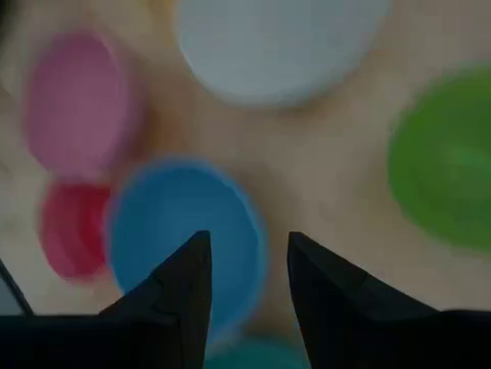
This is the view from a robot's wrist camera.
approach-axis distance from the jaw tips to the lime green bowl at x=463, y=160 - 0.136 metres
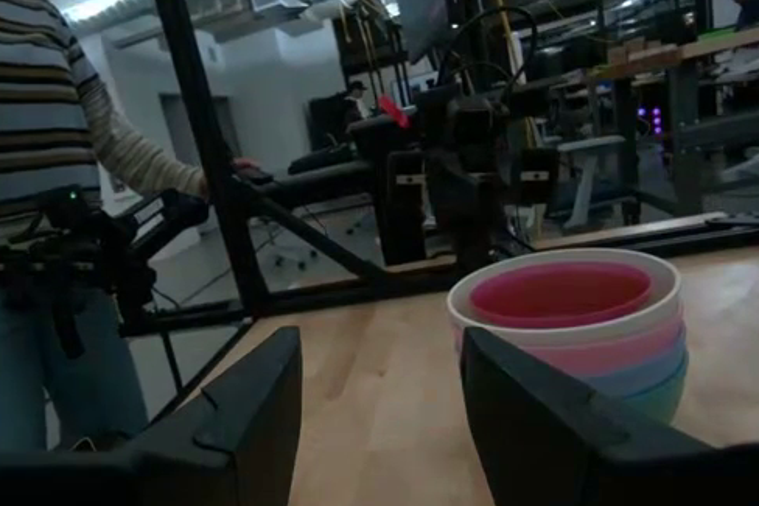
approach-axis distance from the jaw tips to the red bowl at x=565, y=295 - 0.268 metres
